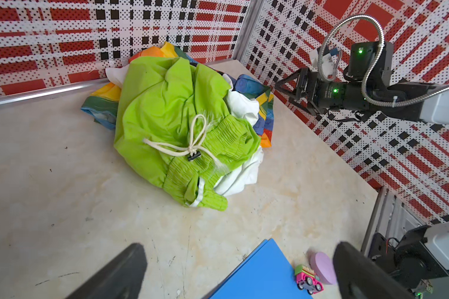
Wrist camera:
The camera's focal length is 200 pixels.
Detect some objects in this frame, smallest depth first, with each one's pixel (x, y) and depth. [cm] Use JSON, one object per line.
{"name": "pink toy car", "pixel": [306, 278], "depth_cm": 37.3}
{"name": "pink round container", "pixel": [322, 264], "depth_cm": 40.5}
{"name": "white cloth", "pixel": [240, 107], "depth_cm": 40.9}

